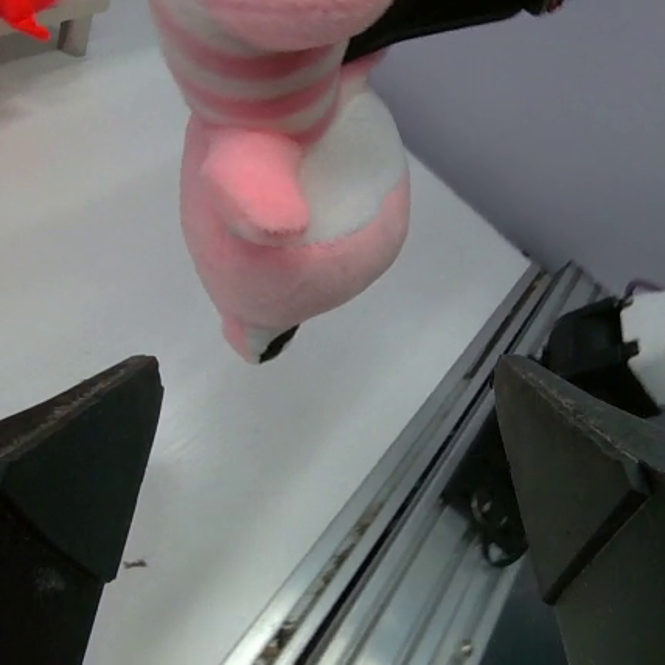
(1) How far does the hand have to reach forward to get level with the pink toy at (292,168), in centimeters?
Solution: 6.4cm
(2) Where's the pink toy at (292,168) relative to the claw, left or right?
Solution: left
